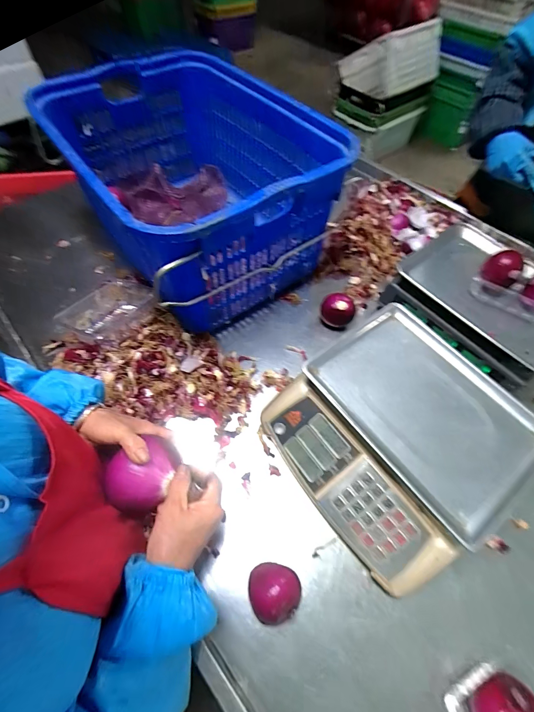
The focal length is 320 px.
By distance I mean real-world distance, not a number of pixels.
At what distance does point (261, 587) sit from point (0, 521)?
334 mm

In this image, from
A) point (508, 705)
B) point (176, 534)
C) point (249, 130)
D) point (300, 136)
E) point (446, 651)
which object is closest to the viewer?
point (176, 534)

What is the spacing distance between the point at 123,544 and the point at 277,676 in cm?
29.1

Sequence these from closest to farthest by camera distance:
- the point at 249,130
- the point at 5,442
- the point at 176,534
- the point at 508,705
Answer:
the point at 5,442, the point at 176,534, the point at 508,705, the point at 249,130

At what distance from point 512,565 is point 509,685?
6.21 inches

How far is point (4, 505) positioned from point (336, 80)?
239.4 cm

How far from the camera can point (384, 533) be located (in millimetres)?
470

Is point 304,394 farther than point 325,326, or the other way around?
point 325,326

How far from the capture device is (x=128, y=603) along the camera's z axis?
288 mm

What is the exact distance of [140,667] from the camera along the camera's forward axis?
0.27 meters

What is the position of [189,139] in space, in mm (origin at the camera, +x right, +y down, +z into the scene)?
(-205, -571, 856)

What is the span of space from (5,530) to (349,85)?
2402 millimetres

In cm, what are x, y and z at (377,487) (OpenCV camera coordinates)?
(16.5, 19.7, 48.4)

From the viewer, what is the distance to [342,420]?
0.52m

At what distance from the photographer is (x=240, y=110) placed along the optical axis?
0.74m

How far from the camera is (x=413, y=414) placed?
513 mm

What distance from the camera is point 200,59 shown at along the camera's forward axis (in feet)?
2.29

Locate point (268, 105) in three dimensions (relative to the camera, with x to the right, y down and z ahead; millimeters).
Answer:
(2, -523, 676)

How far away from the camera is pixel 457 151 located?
221.9 centimetres

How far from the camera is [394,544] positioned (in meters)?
0.46

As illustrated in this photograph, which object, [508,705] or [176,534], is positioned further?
[508,705]

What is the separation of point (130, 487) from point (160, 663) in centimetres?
15.8

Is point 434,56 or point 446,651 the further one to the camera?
point 434,56
